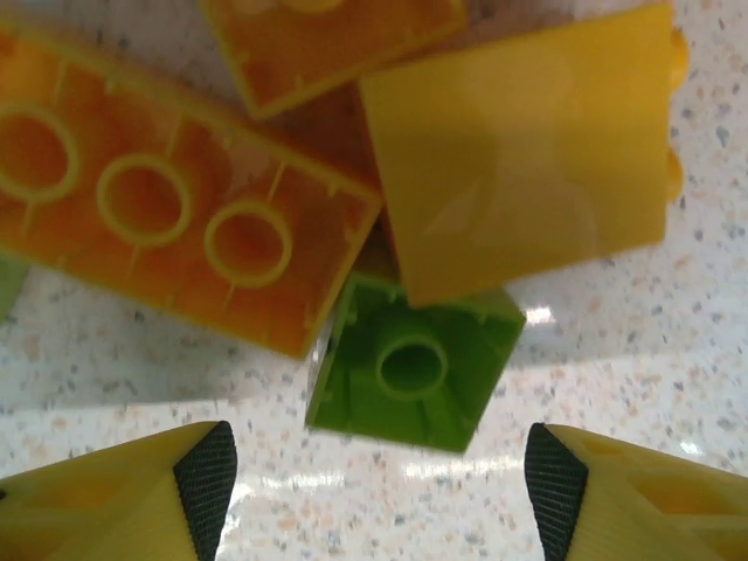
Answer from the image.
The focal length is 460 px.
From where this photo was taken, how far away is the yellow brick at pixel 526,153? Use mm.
58mm
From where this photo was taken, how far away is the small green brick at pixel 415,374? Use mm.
85mm
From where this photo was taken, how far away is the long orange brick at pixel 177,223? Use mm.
68mm
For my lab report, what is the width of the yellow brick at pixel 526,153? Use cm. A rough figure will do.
4cm
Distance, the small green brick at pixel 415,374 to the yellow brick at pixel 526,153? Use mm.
45mm
